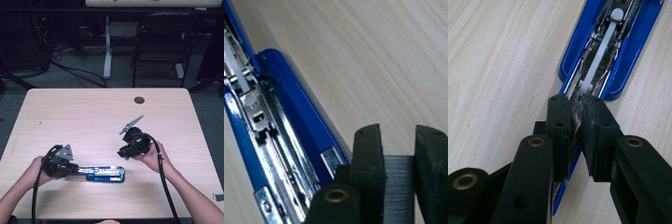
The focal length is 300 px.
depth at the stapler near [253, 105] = 0.170 metres
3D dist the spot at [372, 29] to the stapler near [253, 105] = 0.094 metres
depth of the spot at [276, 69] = 0.199 metres
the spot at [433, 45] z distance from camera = 0.188 metres
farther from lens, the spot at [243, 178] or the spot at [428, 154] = the spot at [243, 178]
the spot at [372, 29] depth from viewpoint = 0.204 metres
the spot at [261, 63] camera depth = 0.190 metres
